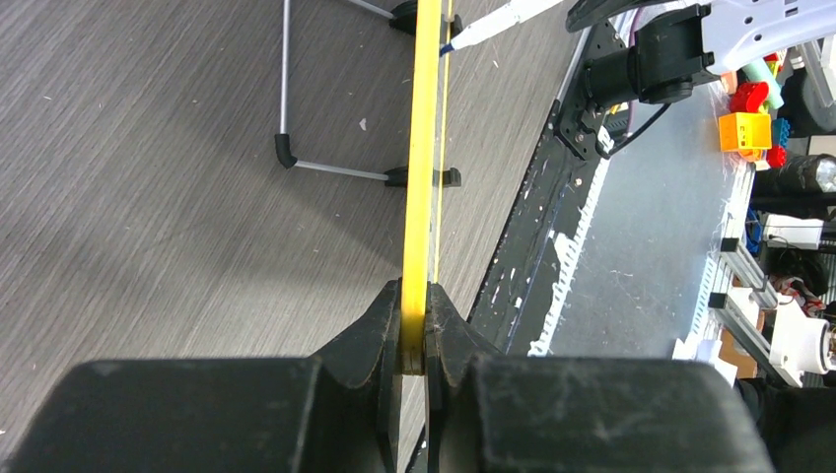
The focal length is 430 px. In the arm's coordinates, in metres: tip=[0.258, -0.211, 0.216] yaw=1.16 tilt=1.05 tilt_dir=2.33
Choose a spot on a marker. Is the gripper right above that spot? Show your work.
Marker: at (492, 27)
Where the gripper would land: (262, 276)
Error right in the image ~ 0.040 m
Error up in the image ~ 0.107 m
Image right, in the arm's axes = (cos(yaw), sin(yaw)) = (cos(1.16), sin(1.16)) = (0.399, 0.917)
Image up, in the arm's axes = (-sin(yaw), cos(yaw)) = (-0.917, 0.399)
Move = error right * image right + error up * image up = 0.040 * (0.399, 0.917) + 0.107 * (-0.917, 0.399) = (-0.082, 0.079) m
New position = tip + move = (0.258, -0.211) + (-0.082, 0.079) = (0.176, -0.132) m
Length of the move = sqrt((-0.082)**2 + 0.079**2) = 0.114 m
Lined up (within 0.02 m)? 0.114 >= 0.02, so no
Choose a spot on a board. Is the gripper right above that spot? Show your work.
Board: at (431, 76)
Where the gripper would land: (262, 276)
Error right in the image ~ -0.017 m, ignoring height (the point only appears right of the landing spot because of the viewpoint)
Error up in the image ~ 0.058 m
Image right, in the arm's axes = (cos(yaw), sin(yaw)) = (cos(1.16), sin(1.16)) = (0.399, 0.917)
Image up, in the arm's axes = (-sin(yaw), cos(yaw)) = (-0.917, 0.399)
Move = error right * image right + error up * image up = -0.017 * (0.399, 0.917) + 0.058 * (-0.917, 0.399) = (-0.060, 0.008) m
New position = tip + move = (0.258, -0.211) + (-0.060, 0.008) = (0.198, -0.203) m
Length of the move = sqrt((-0.060)**2 + 0.008**2) = 0.061 m
Lined up (within 0.02 m)? 0.061 >= 0.02, so no
